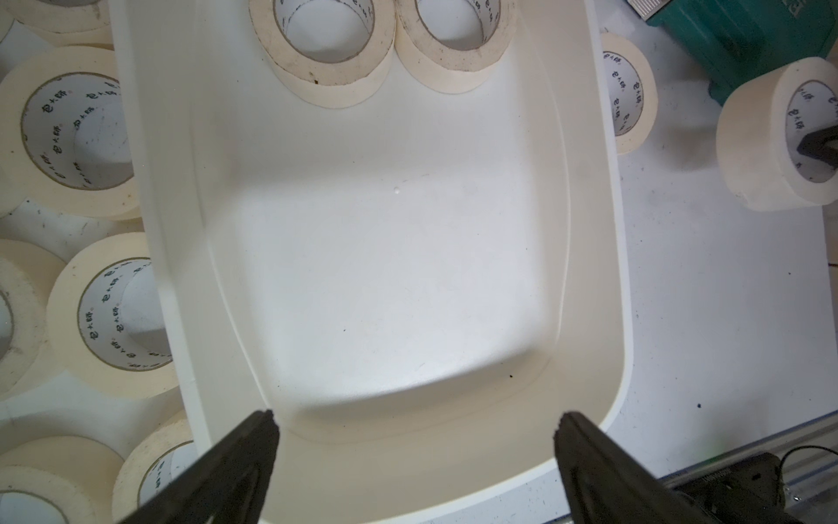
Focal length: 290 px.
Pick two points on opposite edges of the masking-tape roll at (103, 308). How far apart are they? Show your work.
Real size ≈ 10.7 cm
Opposite edges: (88, 246), (122, 396)
Size in pixels = √((122 - 88)² + (396 - 246)²) = 154 px
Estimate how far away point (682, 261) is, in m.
0.35
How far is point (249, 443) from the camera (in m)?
0.08
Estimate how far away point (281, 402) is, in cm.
26.2
